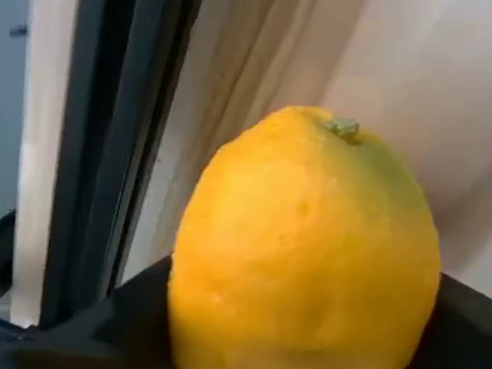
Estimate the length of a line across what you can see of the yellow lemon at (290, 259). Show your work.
Physical size ≈ 5.2 cm
Opposite edges: (172, 259), (439, 259)
Size in pixels = 439 − 172 = 267 px
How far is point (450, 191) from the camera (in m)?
0.10
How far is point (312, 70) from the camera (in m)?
0.10
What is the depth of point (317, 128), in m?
0.07
